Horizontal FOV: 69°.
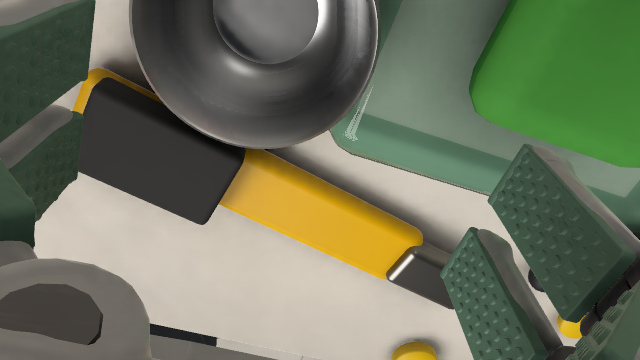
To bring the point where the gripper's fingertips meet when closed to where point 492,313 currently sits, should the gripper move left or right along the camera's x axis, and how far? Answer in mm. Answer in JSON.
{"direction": "right", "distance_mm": 50}

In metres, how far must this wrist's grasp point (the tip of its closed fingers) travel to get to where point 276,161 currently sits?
0.141

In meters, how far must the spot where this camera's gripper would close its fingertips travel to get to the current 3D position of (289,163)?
0.146

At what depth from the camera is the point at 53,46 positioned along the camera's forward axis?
0.304 feet

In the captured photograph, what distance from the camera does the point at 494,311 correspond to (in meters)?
0.121

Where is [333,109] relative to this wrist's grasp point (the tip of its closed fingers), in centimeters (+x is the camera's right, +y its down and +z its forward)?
(1.2, -2.6, 8.2)

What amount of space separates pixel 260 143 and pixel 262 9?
68 mm

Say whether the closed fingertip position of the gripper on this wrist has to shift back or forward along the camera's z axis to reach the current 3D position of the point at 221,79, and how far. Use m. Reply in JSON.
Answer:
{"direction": "forward", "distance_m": 0.105}

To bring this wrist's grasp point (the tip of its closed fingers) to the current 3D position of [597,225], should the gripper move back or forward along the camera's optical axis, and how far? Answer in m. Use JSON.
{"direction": "back", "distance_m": 0.032}

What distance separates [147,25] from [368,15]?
91 millimetres

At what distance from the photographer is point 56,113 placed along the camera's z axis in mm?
113

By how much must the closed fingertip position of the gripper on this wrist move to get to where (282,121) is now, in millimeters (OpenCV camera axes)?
(-12, -22, 95)

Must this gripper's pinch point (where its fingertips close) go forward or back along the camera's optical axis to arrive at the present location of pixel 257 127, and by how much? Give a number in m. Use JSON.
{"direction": "forward", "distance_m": 0.092}

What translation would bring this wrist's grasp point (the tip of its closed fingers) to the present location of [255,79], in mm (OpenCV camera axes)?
(-27, -46, 112)

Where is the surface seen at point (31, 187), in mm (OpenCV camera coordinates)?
(-62, 2, 101)

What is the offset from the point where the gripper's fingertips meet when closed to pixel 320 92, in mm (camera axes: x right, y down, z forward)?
(6, -37, 98)

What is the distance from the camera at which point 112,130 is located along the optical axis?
0.231 m

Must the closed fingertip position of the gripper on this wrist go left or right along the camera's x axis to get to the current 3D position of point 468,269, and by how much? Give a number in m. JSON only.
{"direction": "right", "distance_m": 0.049}

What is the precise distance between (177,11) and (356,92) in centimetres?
9.1

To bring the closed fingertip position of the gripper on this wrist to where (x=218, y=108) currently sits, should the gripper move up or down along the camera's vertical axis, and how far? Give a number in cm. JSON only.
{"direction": "up", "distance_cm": 2.8}
